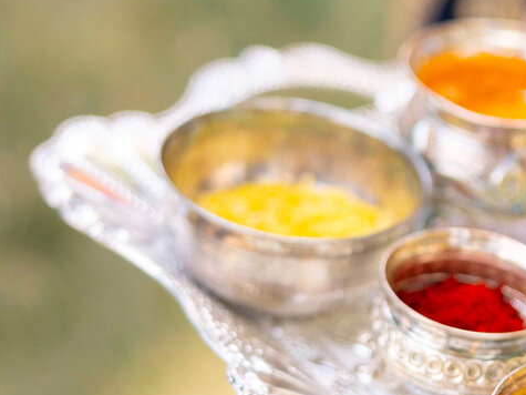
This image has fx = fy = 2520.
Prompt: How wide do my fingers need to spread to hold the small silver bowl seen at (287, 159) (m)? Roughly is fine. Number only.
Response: 0.08

